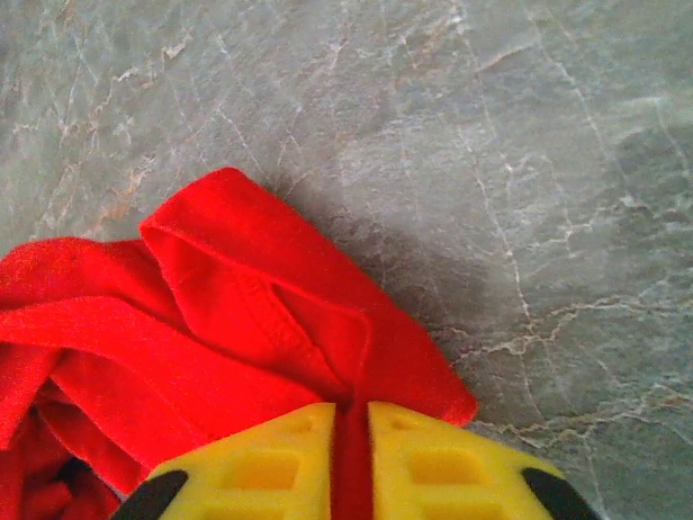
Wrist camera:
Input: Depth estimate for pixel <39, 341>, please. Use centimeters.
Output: approximately 12.6 centimeters
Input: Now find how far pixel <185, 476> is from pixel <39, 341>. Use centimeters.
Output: approximately 9.1 centimeters
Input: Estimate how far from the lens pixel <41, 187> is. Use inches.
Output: approximately 8.4 inches
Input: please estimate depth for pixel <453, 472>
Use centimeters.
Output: approximately 7.1 centimeters
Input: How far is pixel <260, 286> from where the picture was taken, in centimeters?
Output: approximately 10.5 centimeters
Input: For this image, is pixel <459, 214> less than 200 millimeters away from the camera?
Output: yes
